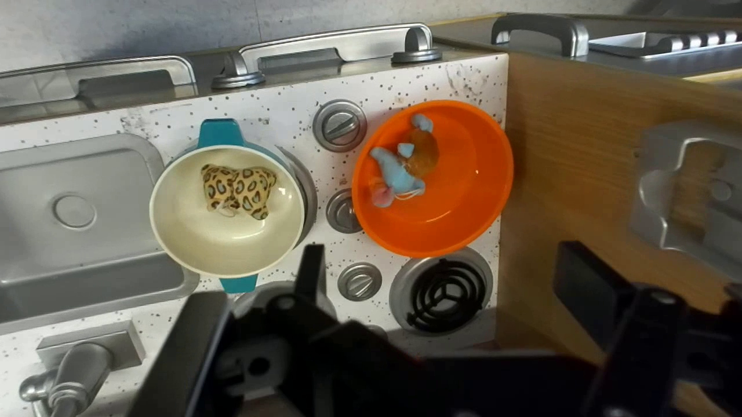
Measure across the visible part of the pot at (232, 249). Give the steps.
Real size ≈ 13.1 cm
Edge pixels: (172, 162), (283, 257)
Apparent size = √((283 - 172)² + (257 - 162)²) = 146 px
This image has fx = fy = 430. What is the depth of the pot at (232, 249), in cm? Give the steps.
Depth = focal length × real size / apparent size = 430 × 13.1 / 146 = 38.6 cm
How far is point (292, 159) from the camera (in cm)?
43.5
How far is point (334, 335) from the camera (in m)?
0.093
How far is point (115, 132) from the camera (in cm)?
40.0
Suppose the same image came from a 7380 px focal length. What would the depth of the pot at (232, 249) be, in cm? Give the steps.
Depth = focal length × real size / apparent size = 7380 × 13.1 / 146 = 662.2 cm
